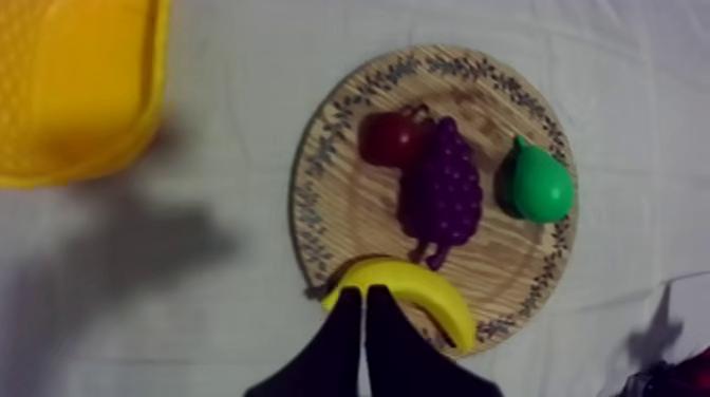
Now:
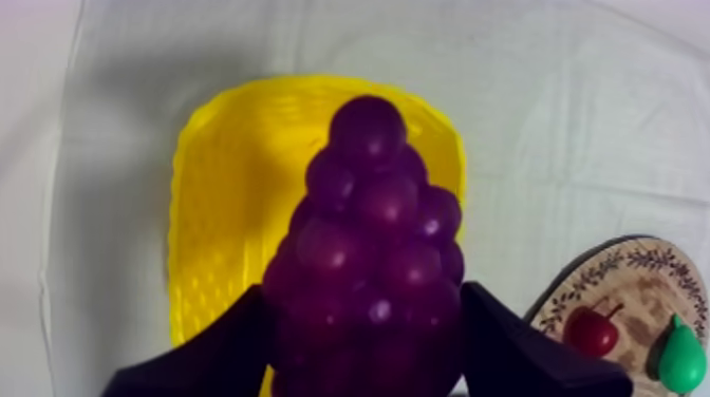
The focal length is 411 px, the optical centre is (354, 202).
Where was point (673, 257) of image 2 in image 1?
[492, 68]
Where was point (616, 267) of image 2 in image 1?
[413, 72]
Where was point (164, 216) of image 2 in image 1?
out of view
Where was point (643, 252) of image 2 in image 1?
[448, 59]
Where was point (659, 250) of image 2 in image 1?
[470, 59]
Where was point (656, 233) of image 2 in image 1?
[461, 44]
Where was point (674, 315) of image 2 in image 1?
[516, 136]
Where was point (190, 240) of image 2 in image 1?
out of view
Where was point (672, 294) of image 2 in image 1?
[505, 110]
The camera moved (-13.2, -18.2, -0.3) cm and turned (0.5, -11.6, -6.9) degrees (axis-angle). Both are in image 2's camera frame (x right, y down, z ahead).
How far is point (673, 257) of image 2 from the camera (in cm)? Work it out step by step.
Same point in image 1: (492, 68)
Lens distortion: too large to triangulate
Estimated depth ~ 37.0 cm
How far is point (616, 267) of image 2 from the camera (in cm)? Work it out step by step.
Same point in image 1: (413, 72)
Lens distortion: too large to triangulate
Estimated depth ~ 37.0 cm
